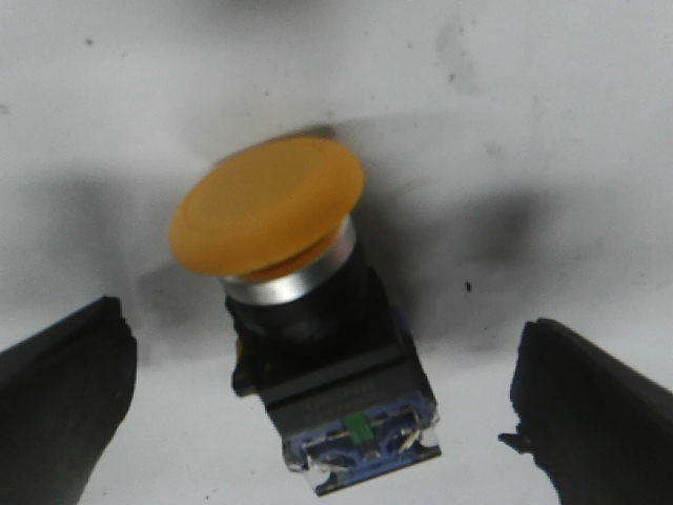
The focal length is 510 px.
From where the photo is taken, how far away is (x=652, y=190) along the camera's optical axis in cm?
12.8

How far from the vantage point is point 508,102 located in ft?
0.371

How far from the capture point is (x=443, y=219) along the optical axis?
0.125 meters

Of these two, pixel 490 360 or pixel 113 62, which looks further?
pixel 490 360

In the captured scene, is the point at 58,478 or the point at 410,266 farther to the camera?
the point at 410,266

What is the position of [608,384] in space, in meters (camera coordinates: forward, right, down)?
(0.076, 0.039, 0.023)

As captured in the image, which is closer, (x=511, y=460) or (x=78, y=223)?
(x=78, y=223)

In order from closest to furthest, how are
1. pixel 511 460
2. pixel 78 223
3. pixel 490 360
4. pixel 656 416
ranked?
pixel 656 416, pixel 78 223, pixel 490 360, pixel 511 460

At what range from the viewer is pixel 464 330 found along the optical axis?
0.468 feet

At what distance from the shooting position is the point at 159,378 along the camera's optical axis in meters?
0.138

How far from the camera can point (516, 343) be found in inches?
5.78

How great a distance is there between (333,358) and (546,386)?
0.130 feet

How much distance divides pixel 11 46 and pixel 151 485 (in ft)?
0.414

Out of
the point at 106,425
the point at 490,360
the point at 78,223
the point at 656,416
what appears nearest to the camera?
the point at 656,416

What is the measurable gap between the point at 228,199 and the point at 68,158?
0.038m

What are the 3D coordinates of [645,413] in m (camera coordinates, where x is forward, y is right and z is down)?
(0.069, 0.041, 0.025)

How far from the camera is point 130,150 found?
109 mm

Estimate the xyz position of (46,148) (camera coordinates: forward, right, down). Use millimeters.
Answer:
(107, -60, -16)

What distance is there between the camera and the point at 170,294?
0.126 m

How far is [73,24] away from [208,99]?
0.027 m

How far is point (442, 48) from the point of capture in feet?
0.349

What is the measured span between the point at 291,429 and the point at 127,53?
0.273ft
